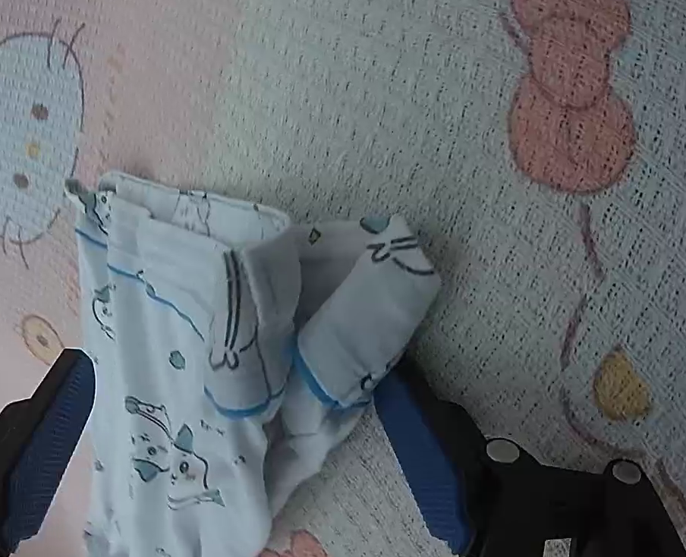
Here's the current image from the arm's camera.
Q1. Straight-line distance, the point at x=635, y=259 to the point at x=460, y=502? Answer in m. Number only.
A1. 0.055

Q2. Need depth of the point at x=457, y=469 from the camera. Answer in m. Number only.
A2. 0.078

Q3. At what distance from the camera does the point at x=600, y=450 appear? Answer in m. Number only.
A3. 0.086

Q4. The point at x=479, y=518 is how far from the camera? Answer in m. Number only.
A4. 0.071

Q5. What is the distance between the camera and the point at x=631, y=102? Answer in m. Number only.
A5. 0.075

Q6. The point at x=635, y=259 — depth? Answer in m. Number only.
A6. 0.079

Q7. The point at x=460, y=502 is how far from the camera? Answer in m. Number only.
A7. 0.074

